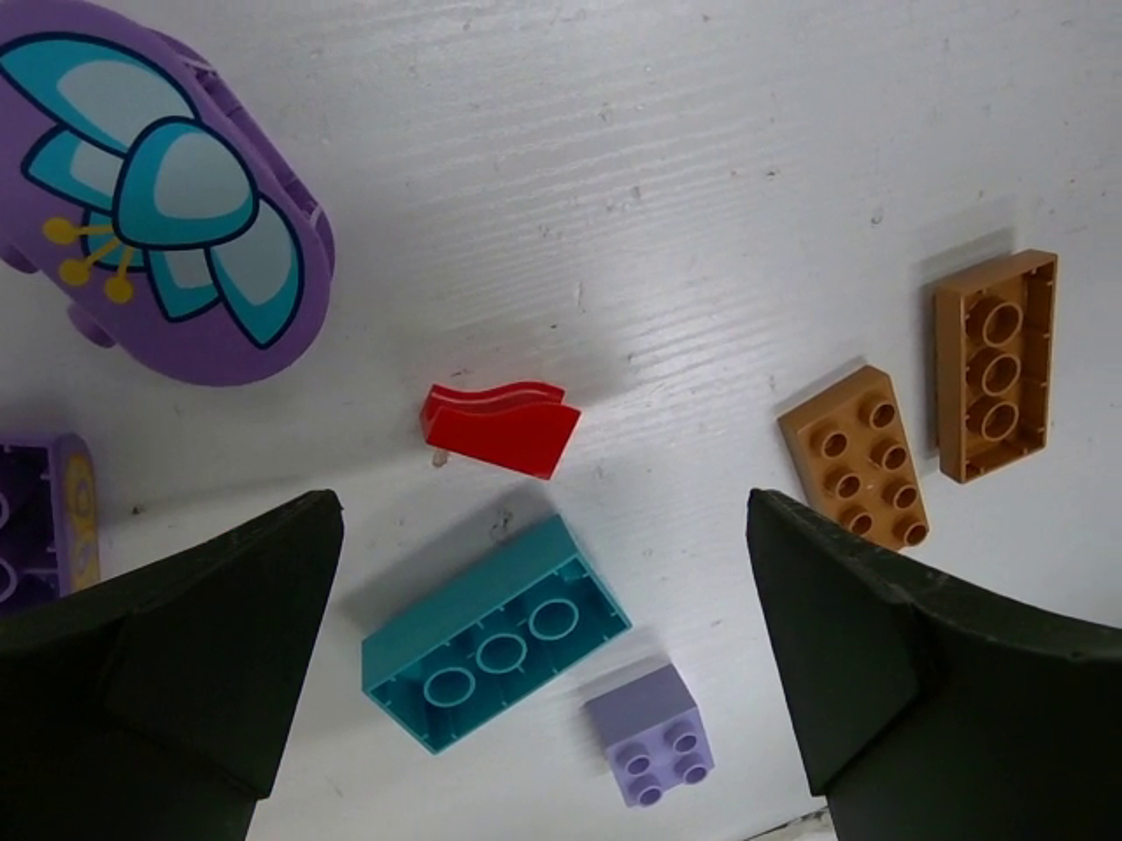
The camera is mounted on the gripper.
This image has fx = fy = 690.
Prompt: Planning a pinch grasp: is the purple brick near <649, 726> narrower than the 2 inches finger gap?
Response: Yep.

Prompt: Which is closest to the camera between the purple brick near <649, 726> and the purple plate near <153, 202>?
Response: The purple plate.

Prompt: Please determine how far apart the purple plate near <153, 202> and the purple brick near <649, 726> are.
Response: 18.4 centimetres.

